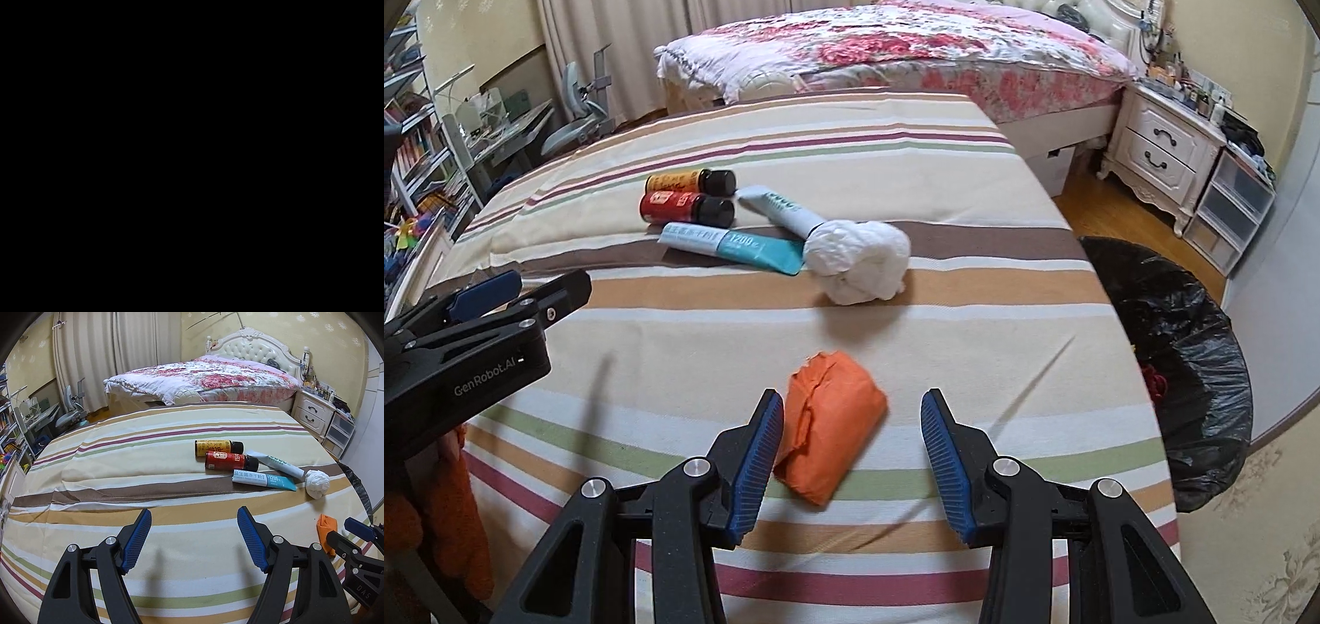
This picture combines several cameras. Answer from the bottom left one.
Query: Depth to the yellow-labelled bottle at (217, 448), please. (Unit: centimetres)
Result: About 20.3 cm.
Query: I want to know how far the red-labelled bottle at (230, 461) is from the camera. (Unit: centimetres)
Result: About 18.2 cm.
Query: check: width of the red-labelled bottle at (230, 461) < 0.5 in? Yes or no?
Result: No.
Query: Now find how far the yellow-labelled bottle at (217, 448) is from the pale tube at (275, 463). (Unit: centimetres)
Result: About 8.8 cm.
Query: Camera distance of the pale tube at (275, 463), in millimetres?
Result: About 188 mm.
